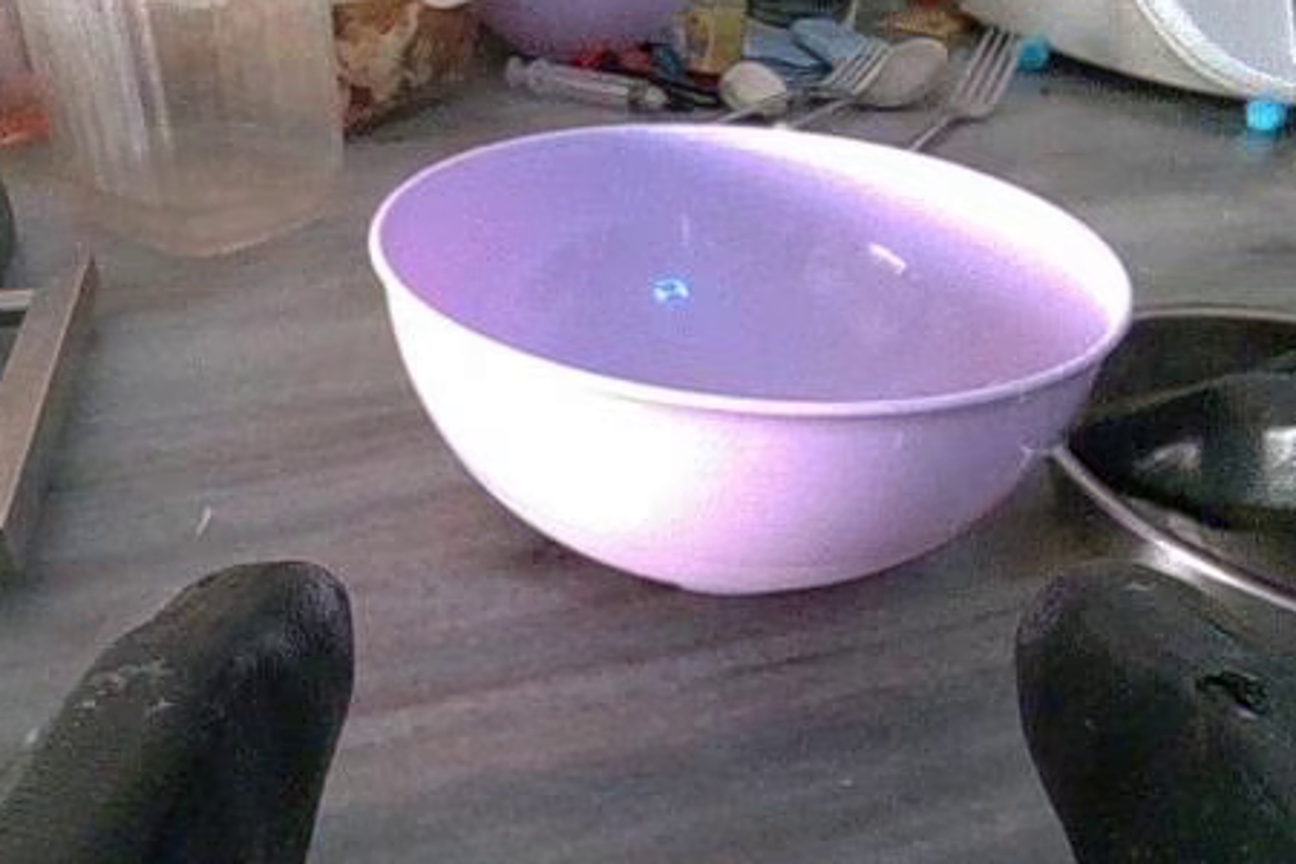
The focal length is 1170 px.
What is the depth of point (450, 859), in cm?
17.3
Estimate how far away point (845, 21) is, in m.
0.64
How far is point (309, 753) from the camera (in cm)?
9.1
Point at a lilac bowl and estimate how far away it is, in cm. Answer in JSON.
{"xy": [750, 335], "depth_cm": 27.4}
